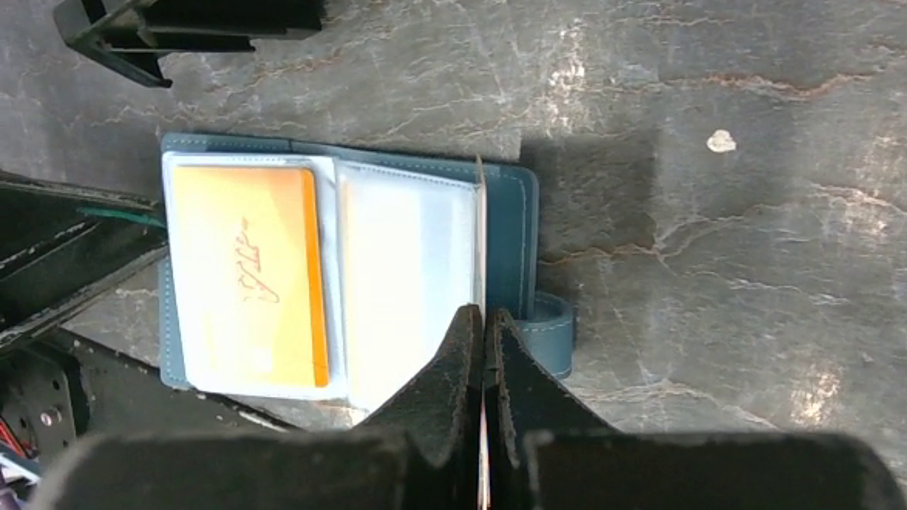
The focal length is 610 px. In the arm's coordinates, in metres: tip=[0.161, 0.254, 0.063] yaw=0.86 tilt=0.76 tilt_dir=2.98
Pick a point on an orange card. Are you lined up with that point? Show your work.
Orange card: pixel (244, 232)
Where the gripper would land, going straight down: (556, 267)
Error right in the picture ≈ -0.114 m
Error up in the picture ≈ 0.005 m
Picture right, in the arm's axes = (cos(yaw), sin(yaw)) = (cos(0.86), sin(0.86)) = (0.652, 0.758)
Picture up, in the arm's axes = (-sin(yaw), cos(yaw)) = (-0.758, 0.652)
Move = error right · picture right + error up · picture up = -0.114 · (0.652, 0.758) + 0.005 · (-0.758, 0.652) = (-0.078, -0.083) m
Goal = tip + move = (0.161, 0.254) + (-0.078, -0.083) = (0.083, 0.171) m
Distance to move = √((-0.078)² + (-0.083)²) = 0.114 m
Lined up (within 0.02 m)? 0.114 ≥ 0.02, so no
